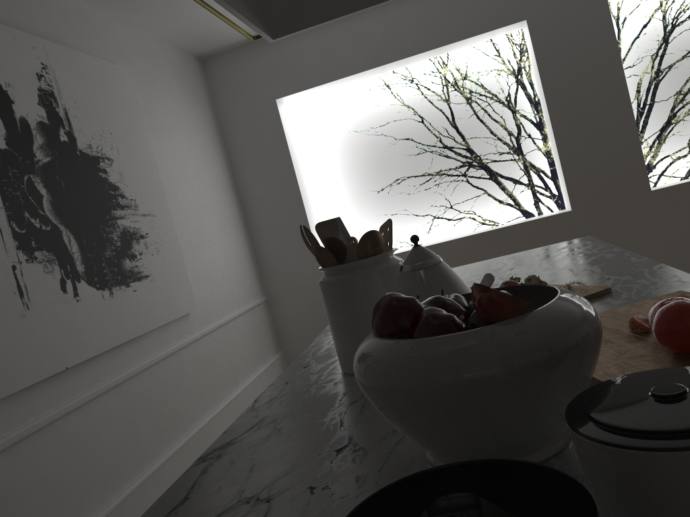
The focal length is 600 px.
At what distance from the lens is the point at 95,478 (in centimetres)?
223

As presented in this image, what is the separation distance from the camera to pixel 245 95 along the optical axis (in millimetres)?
4235

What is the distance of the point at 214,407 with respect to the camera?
3231 mm

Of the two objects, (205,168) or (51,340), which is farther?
(205,168)

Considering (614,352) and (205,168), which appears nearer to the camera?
(614,352)

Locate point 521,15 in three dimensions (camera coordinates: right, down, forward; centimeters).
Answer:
(113, -156, 383)

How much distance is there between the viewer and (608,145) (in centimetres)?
382

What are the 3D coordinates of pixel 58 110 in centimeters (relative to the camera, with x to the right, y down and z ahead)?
(-119, -62, 248)

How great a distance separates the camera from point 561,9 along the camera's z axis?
378cm

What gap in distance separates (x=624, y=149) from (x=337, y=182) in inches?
78.8

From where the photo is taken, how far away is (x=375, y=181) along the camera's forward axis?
14.9 feet

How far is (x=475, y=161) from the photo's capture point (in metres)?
4.38

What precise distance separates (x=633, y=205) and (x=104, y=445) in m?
3.34

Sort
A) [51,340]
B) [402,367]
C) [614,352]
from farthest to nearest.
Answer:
1. [51,340]
2. [614,352]
3. [402,367]

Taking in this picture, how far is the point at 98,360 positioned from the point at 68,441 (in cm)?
36

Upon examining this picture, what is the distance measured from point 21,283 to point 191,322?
1.22m

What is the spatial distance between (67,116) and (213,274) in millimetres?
1342

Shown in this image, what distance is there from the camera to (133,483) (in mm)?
2415

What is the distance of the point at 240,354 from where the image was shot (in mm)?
3717

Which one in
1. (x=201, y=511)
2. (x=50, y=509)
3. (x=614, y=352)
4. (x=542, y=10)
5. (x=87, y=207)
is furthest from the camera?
(x=542, y=10)

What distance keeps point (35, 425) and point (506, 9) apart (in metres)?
3.51

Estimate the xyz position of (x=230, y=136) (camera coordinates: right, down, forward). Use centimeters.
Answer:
(-82, -88, 429)
